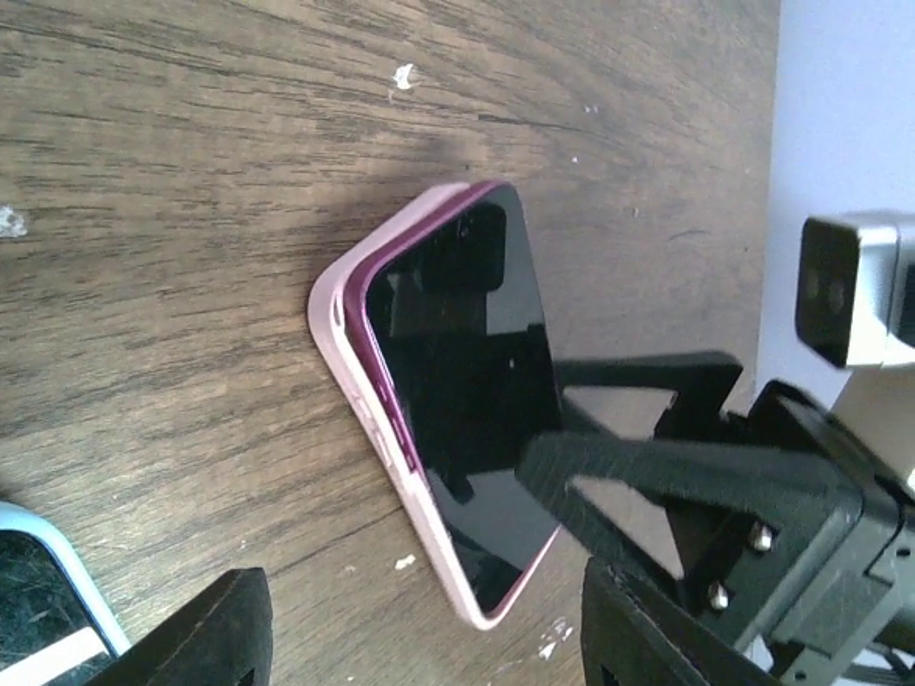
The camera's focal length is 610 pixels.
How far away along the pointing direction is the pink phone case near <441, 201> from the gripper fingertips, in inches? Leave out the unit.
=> 4.4
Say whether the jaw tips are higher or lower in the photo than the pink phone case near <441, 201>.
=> lower
